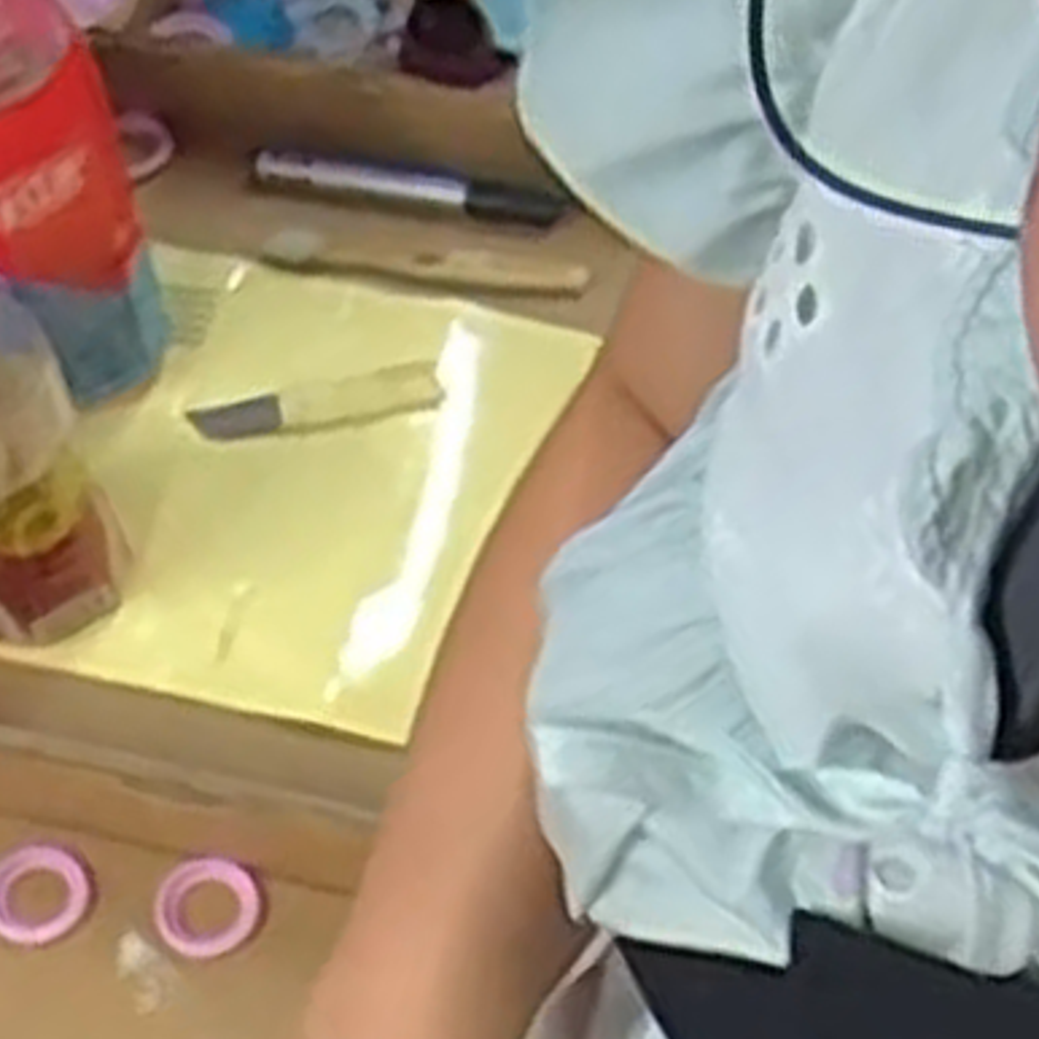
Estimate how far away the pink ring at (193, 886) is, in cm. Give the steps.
Edge pixels: (152, 907), (265, 907)
Actual size ≈ 4.1 cm
Size in the image = 265 - 152 = 113 px
Focal length ≈ 1990 px
Distance from the camera = focal length × actual size / size in the image = 1990 × 4.1 / 113 = 72.2 cm
